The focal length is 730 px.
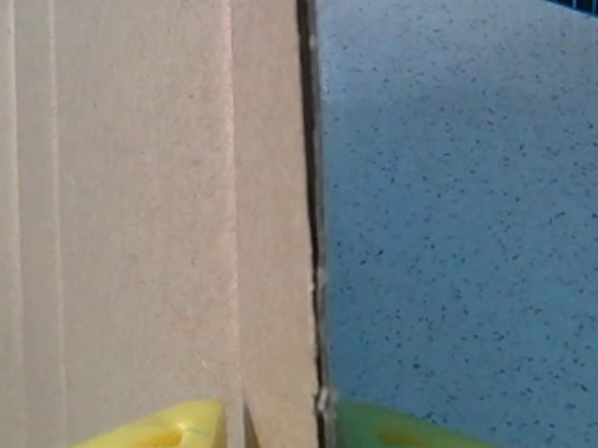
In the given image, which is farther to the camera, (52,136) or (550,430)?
(550,430)

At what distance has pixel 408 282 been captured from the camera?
0.41 meters

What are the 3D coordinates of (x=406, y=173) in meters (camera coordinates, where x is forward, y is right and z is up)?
(0.471, 0.069, 0.033)

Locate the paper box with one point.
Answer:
(115,86)

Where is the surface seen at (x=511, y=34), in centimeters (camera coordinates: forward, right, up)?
(55.5, 16.3, 14.6)

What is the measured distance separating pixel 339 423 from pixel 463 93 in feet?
1.52

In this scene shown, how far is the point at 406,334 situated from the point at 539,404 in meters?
0.07

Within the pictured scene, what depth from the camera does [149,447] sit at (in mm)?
78

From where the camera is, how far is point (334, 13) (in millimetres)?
642

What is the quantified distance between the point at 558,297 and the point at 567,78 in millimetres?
193

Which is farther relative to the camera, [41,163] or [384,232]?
[384,232]

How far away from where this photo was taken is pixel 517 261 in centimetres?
40.1

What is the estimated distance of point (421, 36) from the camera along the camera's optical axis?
1.908 feet

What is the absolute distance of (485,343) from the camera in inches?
14.55

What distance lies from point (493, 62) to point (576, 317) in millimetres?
234

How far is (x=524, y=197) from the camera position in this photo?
1.420 ft

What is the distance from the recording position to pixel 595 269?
386 mm
